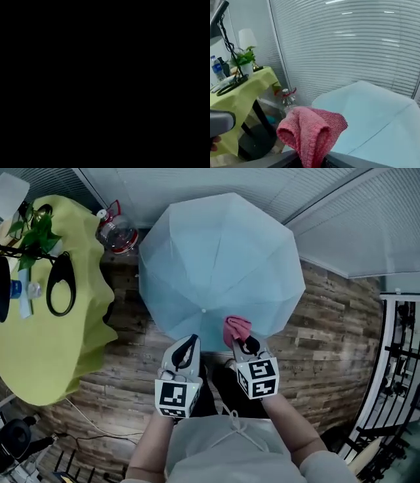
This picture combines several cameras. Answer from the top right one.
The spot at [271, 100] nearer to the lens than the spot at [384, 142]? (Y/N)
N
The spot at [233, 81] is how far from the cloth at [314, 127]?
I get 60.4 centimeters.
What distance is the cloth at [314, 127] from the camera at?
Roughly 7.4 centimeters from the viewpoint.
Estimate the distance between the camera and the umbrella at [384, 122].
Around 27.5 centimeters.
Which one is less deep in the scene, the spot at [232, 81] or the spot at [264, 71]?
Should be the spot at [232, 81].
